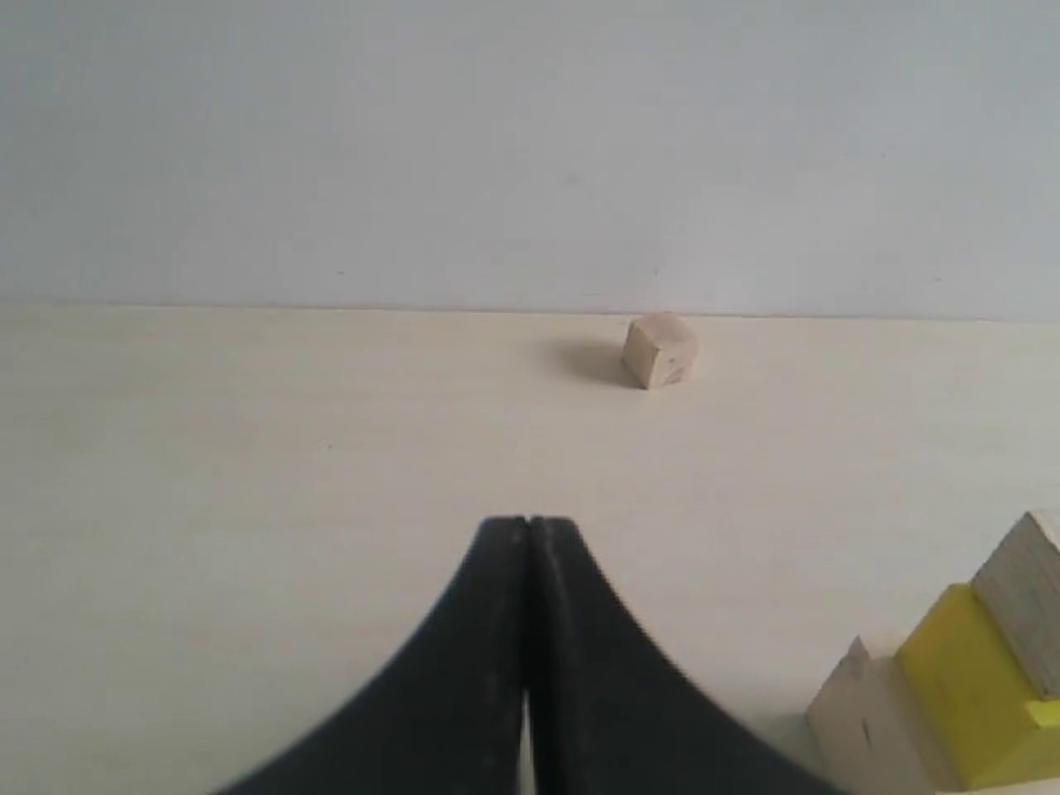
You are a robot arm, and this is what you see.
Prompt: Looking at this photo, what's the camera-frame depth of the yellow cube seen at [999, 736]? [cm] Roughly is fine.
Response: 31 centimetres.

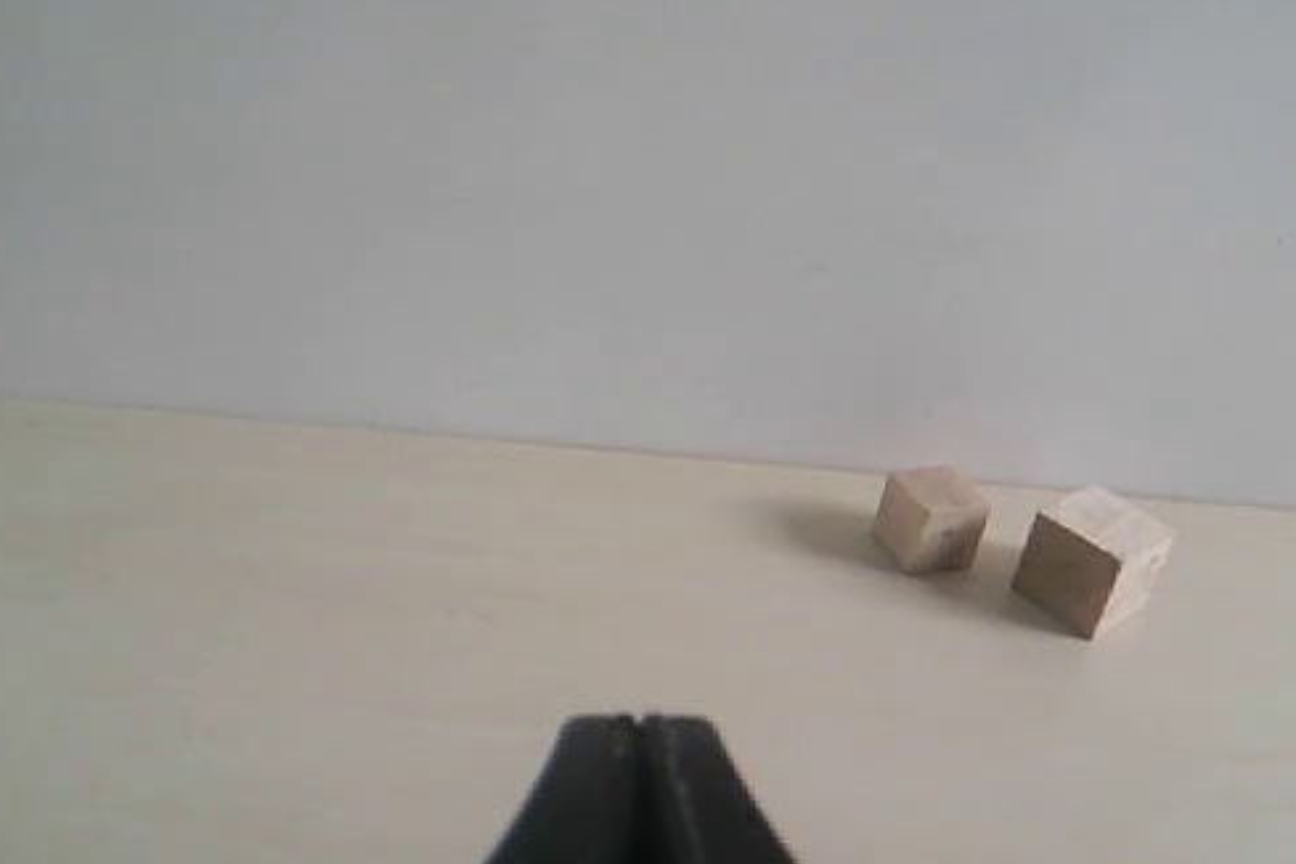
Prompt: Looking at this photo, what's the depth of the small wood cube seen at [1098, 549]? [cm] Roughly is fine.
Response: 63 centimetres.

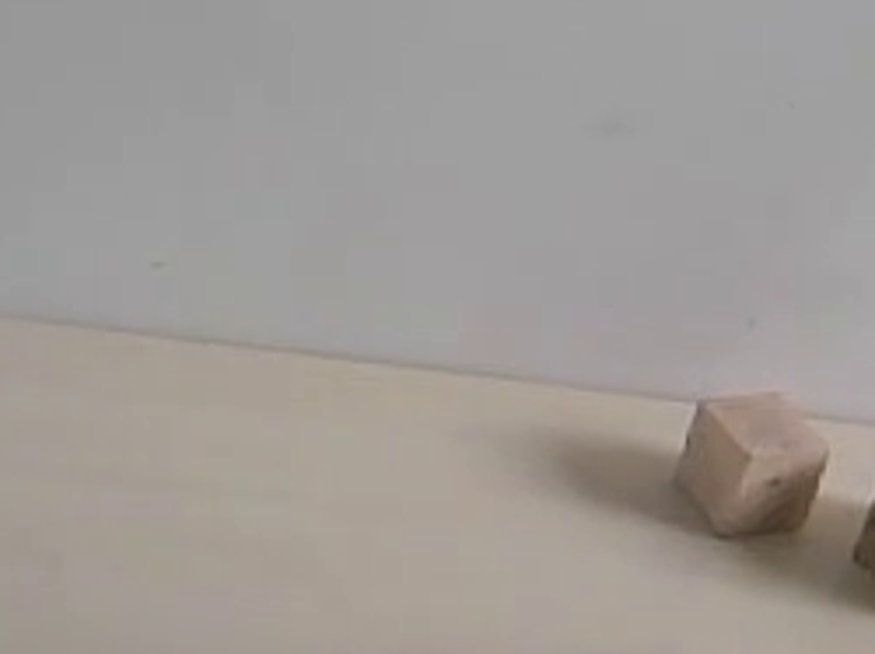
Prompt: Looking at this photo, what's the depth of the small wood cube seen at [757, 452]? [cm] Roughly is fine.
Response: 66 centimetres.

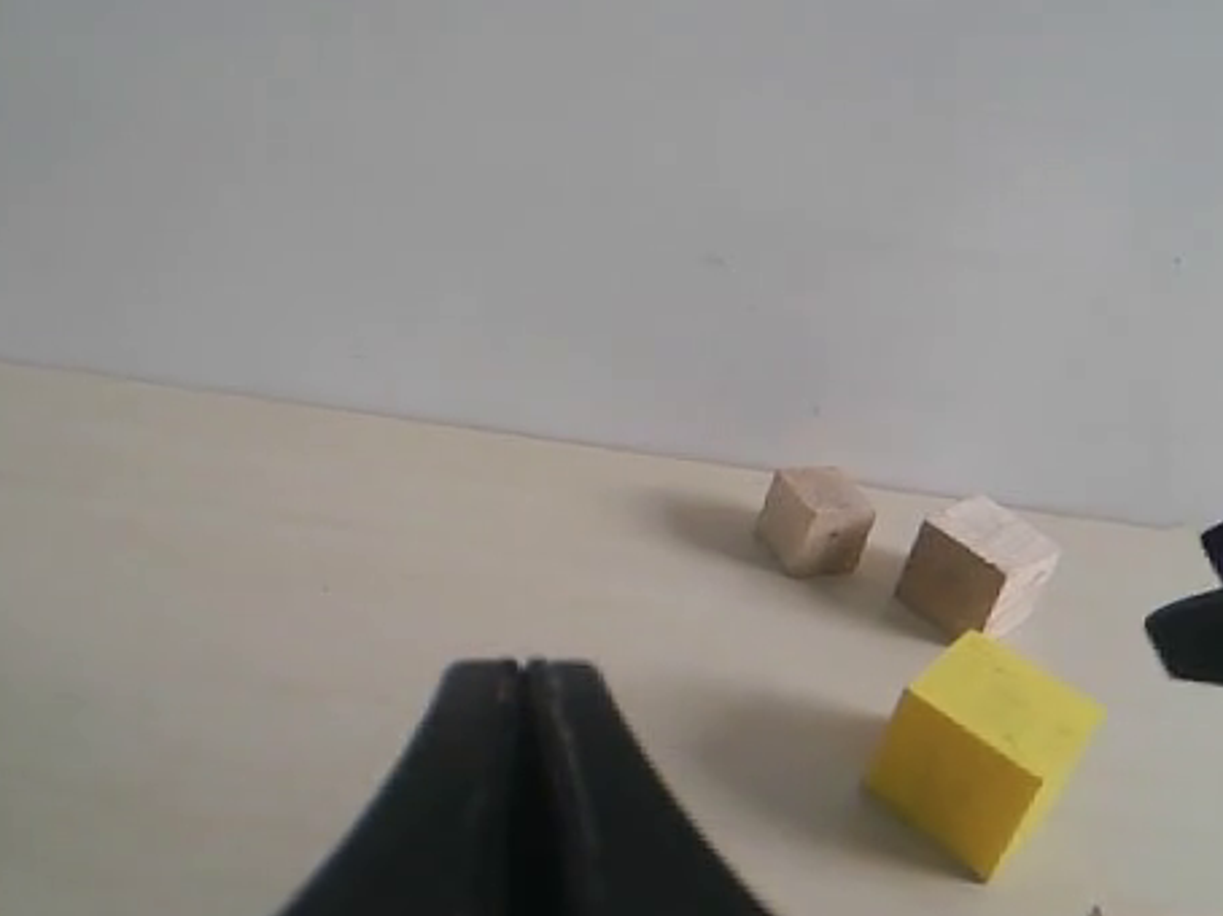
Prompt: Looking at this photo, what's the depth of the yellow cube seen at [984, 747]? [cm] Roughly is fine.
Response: 51 centimetres.

